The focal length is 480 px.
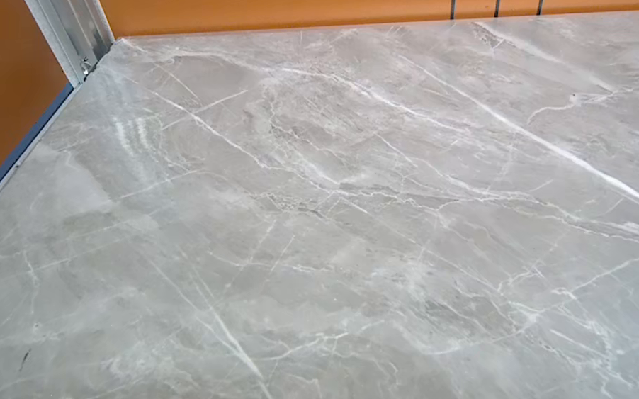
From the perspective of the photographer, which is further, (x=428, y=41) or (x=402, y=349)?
(x=428, y=41)

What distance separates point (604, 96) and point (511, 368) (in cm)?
19.3

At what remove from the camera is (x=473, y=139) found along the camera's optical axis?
27.8 cm

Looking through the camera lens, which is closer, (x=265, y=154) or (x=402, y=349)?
(x=402, y=349)

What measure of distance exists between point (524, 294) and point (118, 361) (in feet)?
0.589

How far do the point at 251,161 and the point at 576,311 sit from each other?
19.0 cm

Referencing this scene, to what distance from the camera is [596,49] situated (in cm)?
32.7

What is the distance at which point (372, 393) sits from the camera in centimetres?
18.2

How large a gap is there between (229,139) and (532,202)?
185 millimetres

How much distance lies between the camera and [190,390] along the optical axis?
0.195 meters

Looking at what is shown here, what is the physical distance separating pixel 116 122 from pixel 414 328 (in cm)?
25.0

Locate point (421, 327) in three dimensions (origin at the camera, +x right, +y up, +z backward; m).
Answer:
(0.044, -0.051, -0.199)

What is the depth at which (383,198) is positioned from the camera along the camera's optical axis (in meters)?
0.255

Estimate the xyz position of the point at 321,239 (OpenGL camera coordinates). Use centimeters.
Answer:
(0.1, -1.9, -24.1)

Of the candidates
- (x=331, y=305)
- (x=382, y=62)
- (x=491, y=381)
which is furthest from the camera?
(x=382, y=62)

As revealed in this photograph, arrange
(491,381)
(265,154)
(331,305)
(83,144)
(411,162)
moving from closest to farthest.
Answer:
(491,381), (331,305), (411,162), (265,154), (83,144)

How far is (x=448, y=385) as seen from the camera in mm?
180

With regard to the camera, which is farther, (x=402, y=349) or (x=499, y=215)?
(x=499, y=215)

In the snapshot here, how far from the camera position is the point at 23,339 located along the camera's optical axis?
0.737ft

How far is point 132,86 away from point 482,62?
257mm

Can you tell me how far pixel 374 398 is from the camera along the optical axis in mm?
181

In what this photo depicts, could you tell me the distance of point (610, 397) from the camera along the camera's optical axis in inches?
6.58

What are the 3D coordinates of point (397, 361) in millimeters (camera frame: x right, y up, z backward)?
(32, -62, -190)
